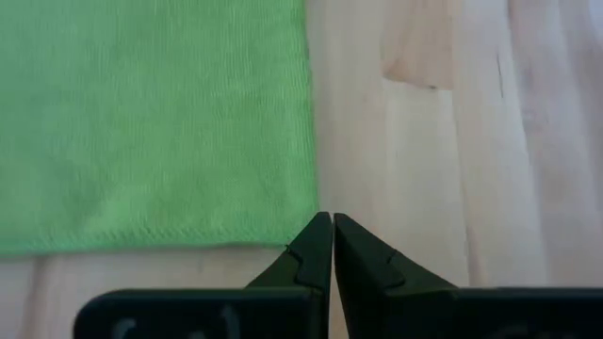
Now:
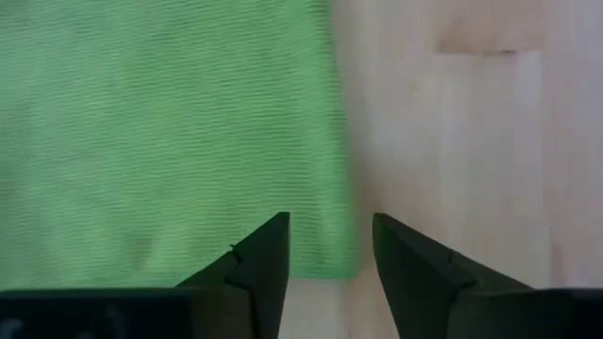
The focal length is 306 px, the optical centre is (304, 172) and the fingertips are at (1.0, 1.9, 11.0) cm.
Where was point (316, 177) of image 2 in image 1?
[286, 156]
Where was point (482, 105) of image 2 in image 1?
[416, 122]
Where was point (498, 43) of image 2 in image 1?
[427, 79]
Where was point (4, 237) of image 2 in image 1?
out of view
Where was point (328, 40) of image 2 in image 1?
[306, 48]
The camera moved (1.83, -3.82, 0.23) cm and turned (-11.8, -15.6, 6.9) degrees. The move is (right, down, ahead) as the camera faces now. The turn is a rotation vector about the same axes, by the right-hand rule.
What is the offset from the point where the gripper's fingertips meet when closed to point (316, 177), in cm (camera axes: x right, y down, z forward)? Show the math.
In image 1: (286, 156)
Lens distortion: small
Corrected for the turn = (286, 156) rotated by (11.8, 15.6, -6.9) degrees = (365, 87)
Shift in y = 87 - 177 = -90 px
Pixels from centre = 87 - 172 = -85 px
Depth = (focal length * move down - pixels from centre * move ahead) / shift = (306 * (-3.82) - (-85) * 0.23) / (-90) = (-1168.92 - (-19.55)) / (-90) = -1149.37 / (-90) = 12.8 cm
Right of the camera = (x - centre x) * depth / focal length = (316 - 304) * 12.8 / 306 = 0.5 cm
Down from the camera = (y - centre y) * depth / focal length = (177 - 172) * 12.8 / 306 = 0.2 cm
From the fingertips = (right, down, depth) - fingertips = (0.5, 0.2, 12.8) - (1.0, 1.9, 11.0) = (-0.5, -1.7, 1.8) cm
Is that point where the fingertips would close? no
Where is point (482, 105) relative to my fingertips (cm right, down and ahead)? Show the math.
In image 1: (416, 122)
Lens distortion: small
Corrected for the turn = (416, 122) rotated by (11.8, 15.6, -6.9) degrees = (523, 17)
Shift in y = 17 - 105 = -88 px
Pixels from centre = 17 - 172 = -155 px
Depth = (focal length * move down - pixels from centre * move ahead) / shift = (306 * (-3.82) - (-155) * 0.23) / (-88) = (-1168.92 - (-35.65)) / (-88) = -1133.27 / (-88) = 12.9 cm
Right of the camera: about 7.7 cm
Down from the camera: about -2.8 cm
From the fingertips = (right, down, depth) - fingertips = (7.7, -2.8, 12.9) - (1.0, 1.9, 11.0) = (6.7, -4.7, 1.9) cm
Is that point where the fingertips would close? no
